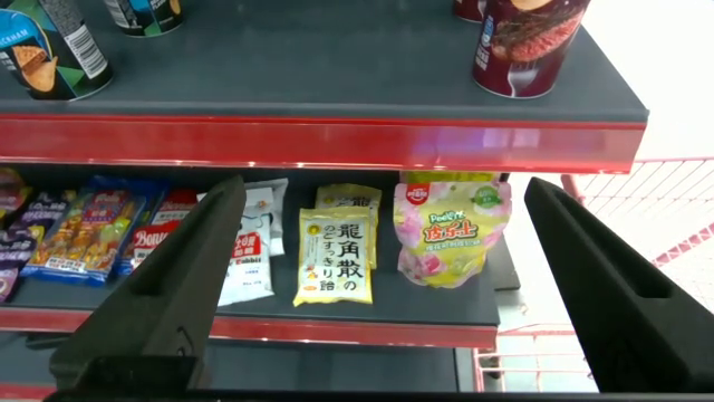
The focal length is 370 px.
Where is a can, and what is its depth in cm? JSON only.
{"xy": [529, 29], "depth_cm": 24.8}
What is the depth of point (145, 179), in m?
0.782
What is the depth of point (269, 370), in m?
0.921
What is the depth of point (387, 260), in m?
0.666
